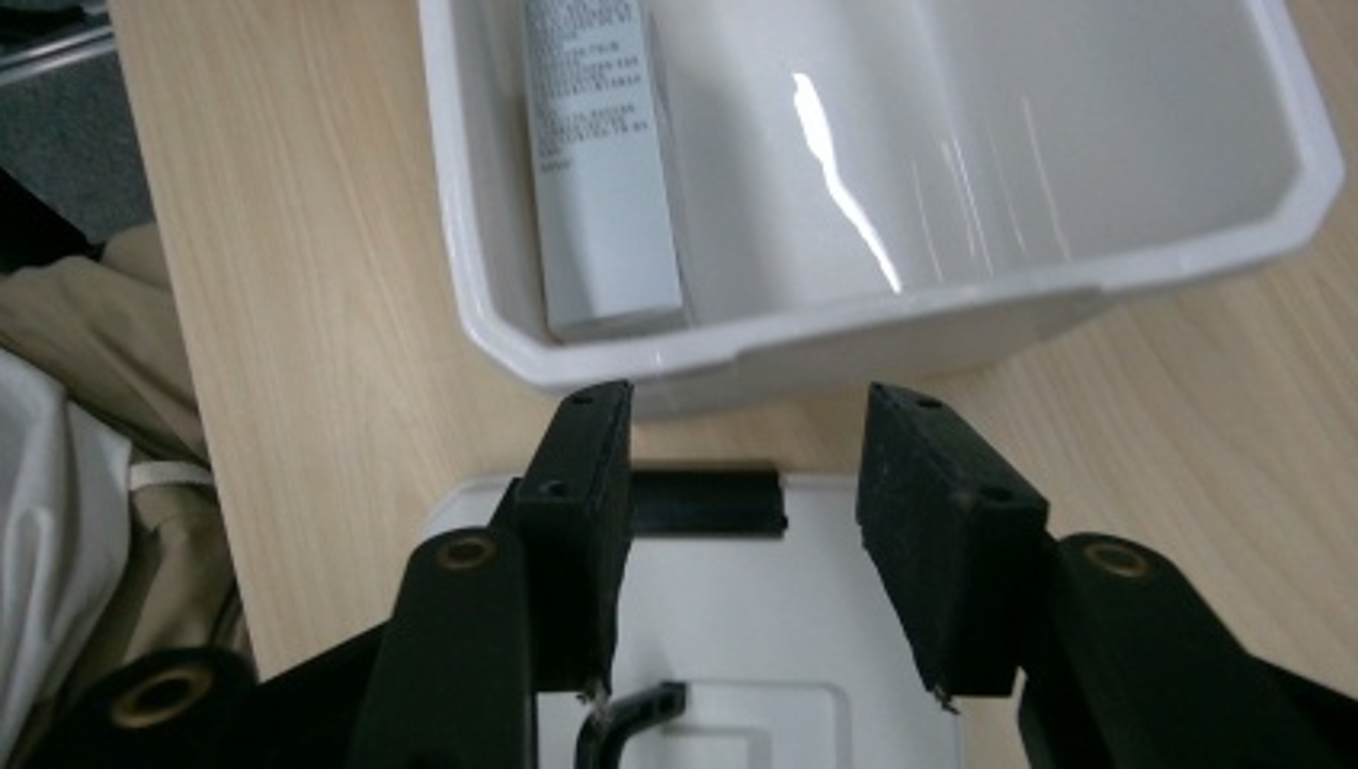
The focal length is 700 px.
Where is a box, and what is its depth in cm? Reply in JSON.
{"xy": [600, 177], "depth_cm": 18.4}
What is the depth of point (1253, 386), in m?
0.257
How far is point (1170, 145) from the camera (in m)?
0.176
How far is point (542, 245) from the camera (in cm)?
18.3
